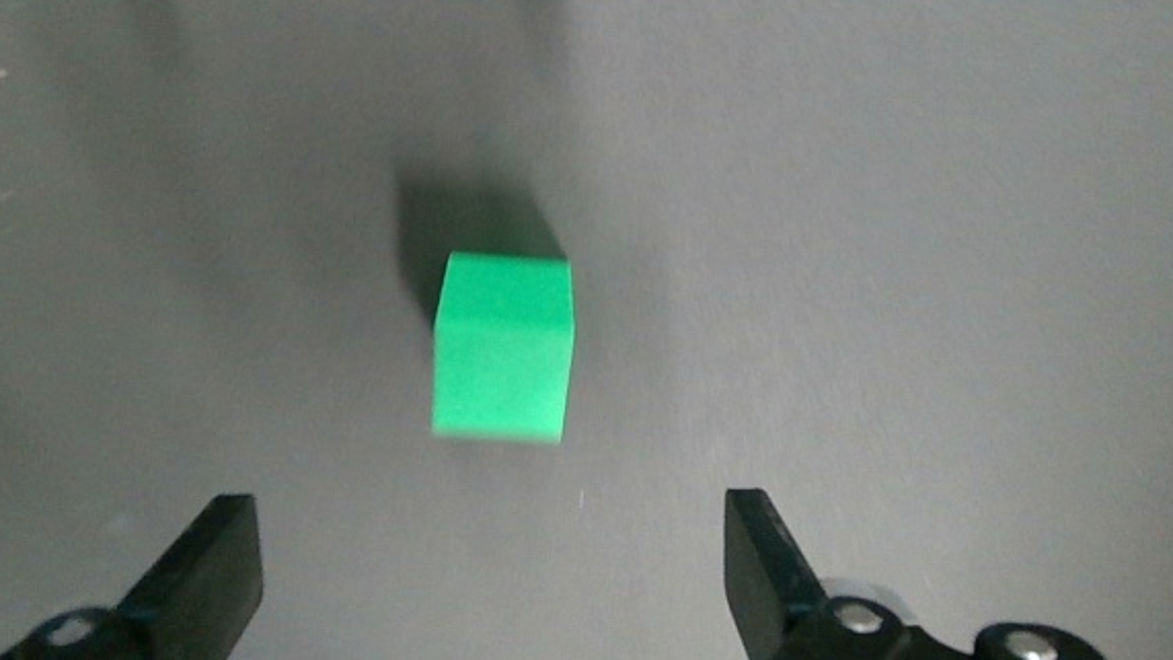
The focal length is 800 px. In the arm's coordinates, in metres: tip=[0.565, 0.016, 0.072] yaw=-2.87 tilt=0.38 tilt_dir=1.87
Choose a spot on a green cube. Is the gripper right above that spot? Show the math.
Green cube: at (504, 327)
Spot straight below the gripper: (502, 402)
Offset right in the picture: about 0.001 m
Offset up in the picture: about 0.023 m
Picture right, in the arm's axes = (cos(yaw), sin(yaw)) = (cos(-2.87), sin(-2.87)) = (-0.963, -0.268)
Picture up, in the arm's axes = (-sin(yaw), cos(yaw)) = (0.268, -0.963)
Move = offset right * picture right + offset up * picture up = 0.001 * (-0.963, -0.268) + 0.023 * (0.268, -0.963) = (0.005, -0.022) m
Goal = tip + move = (0.565, 0.016) + (0.005, -0.022) = (0.570, -0.006) m
Distance to move = sqrt(0.005^2 + (-0.022)^2) = 0.023 m
Lined up (within 0.02 m)? 0.023 >= 0.02, so no
